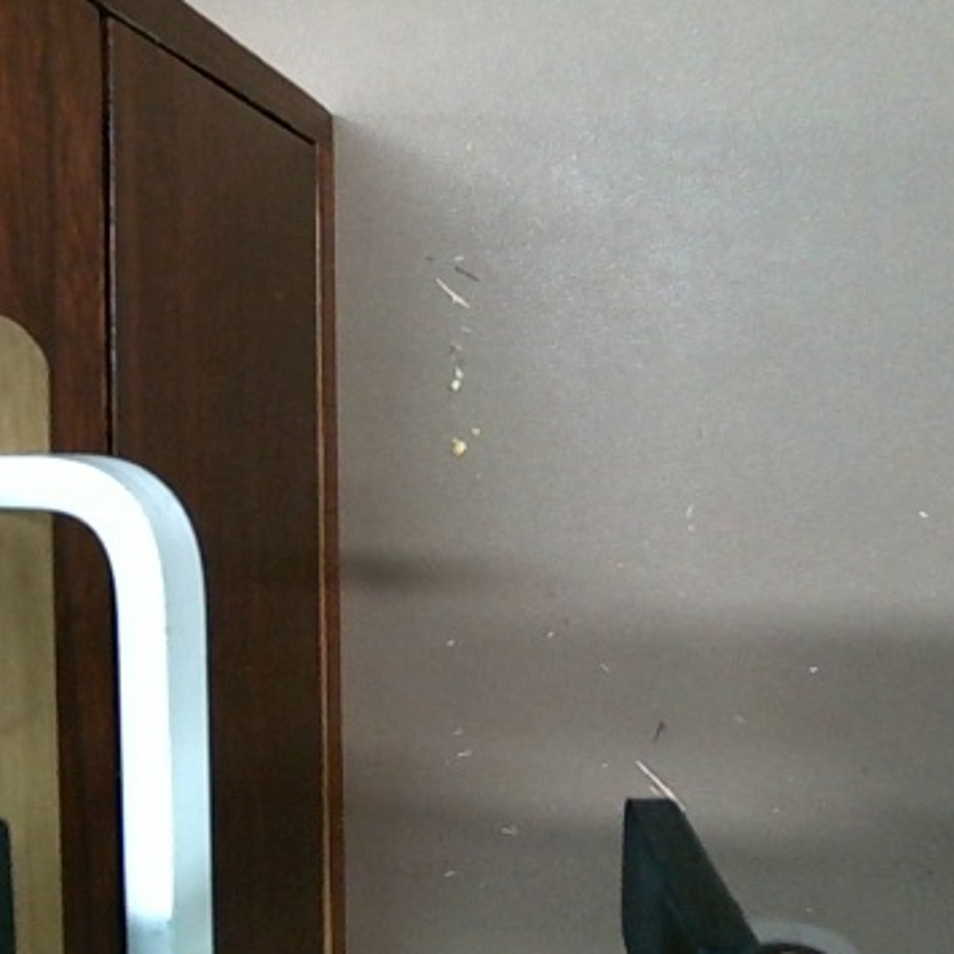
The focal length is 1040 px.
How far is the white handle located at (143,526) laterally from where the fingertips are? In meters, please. About 0.021 meters to the left.
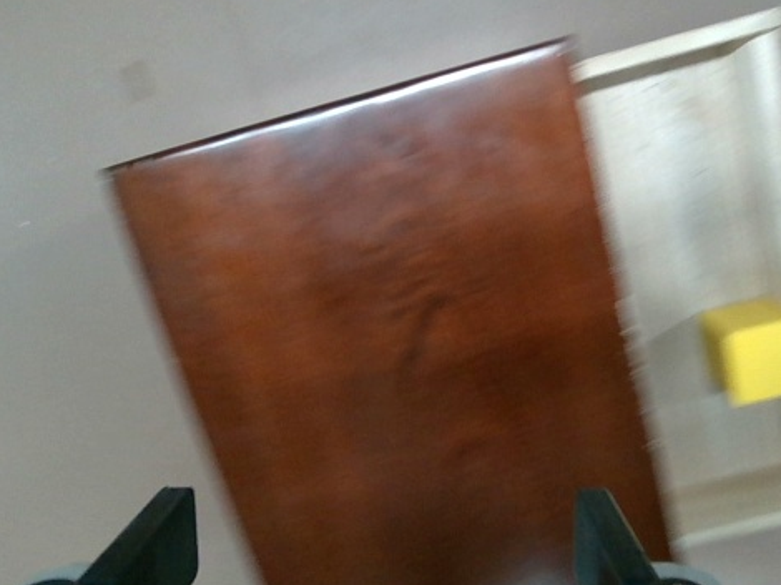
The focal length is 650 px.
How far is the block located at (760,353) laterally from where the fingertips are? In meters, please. About 0.217 meters to the right.
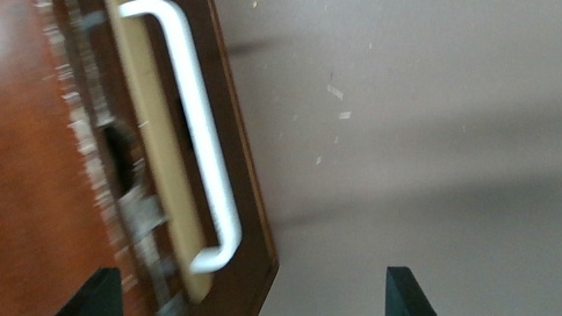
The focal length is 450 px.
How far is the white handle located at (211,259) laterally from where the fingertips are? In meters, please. About 0.032 meters to the left.
